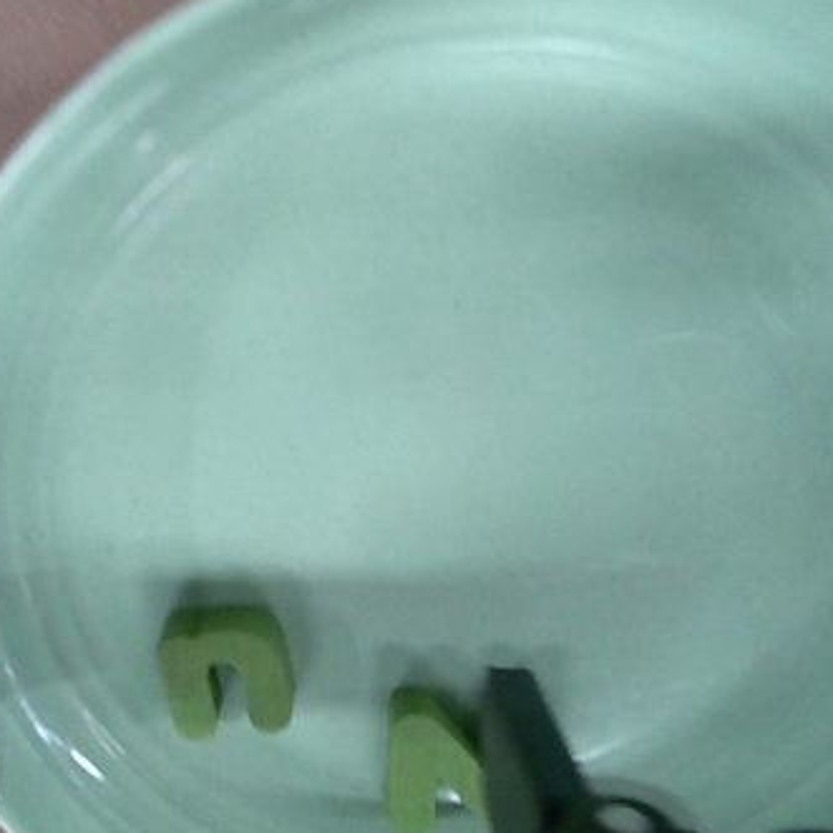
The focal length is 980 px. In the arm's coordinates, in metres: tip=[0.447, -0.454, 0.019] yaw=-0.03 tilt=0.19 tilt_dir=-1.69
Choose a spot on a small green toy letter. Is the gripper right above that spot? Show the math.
Small green toy letter: pixel (202, 637)
Spot straight below the gripper: (243, 673)
Gap right in the image ≈ -0.007 m
Gap up in the image ≈ 0.007 m
Image right, in the arm's axes = (cos(yaw), sin(yaw)) = (cos(-0.03), sin(-0.03)) = (1.000, -0.030)
Image up, in the arm's axes = (-sin(yaw), cos(yaw)) = (0.030, 1.000)
Move = gap right × image right + gap up × image up = -0.007 × (1.000, -0.030) + 0.007 × (0.030, 1.000) = (-0.007, 0.007) m
New position = tip + move = (0.447, -0.454) + (-0.007, 0.007) = (0.440, -0.447) m
Distance to move = √((-0.007)² + 0.007²) = 0.010 m
Lined up (within 0.02 m)? 0.010 < 0.02, so yes
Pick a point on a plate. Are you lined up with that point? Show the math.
Plate: pixel (572, 293)
Spot straight below the gripper: (243, 673)
Gap right in the image ≈ 0.058 m
Gap up in the image ≈ 0.070 m
Image right, in the arm's axes = (cos(yaw), sin(yaw)) = (cos(-0.03), sin(-0.03)) = (1.000, -0.030)
Image up, in the arm's axes = (-sin(yaw), cos(yaw)) = (0.030, 1.000)
Move = gap right × image right + gap up × image up = 0.058 × (1.000, -0.030) + 0.070 × (0.030, 1.000) = (0.060, 0.068) m
New position = tip + move = (0.447, -0.454) + (0.060, 0.068) = (0.507, -0.386) m
Distance to move = √(0.060² + 0.068²) = 0.091 m
Lined up (within 0.02 m)? 0.091 ≥ 0.02, so no
